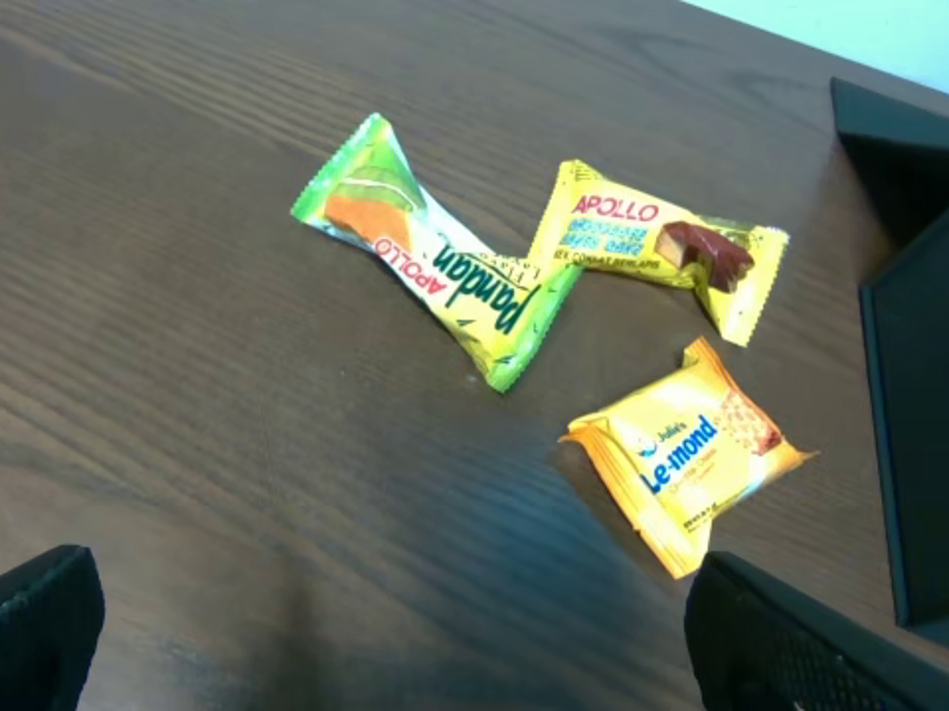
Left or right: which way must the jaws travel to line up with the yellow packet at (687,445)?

right

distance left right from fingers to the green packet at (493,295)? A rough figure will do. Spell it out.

right by four centimetres

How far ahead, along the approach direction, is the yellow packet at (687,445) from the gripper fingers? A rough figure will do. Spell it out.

eleven centimetres

